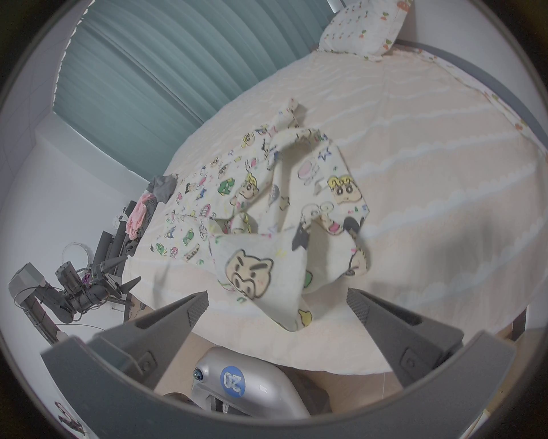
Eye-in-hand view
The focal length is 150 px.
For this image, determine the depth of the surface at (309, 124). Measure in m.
0.268 m
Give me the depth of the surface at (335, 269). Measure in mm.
125 mm
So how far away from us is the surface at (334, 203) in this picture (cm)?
17.1 cm
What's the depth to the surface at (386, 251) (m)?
0.122 m
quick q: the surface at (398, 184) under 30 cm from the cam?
yep
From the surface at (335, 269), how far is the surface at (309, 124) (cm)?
28.0 cm
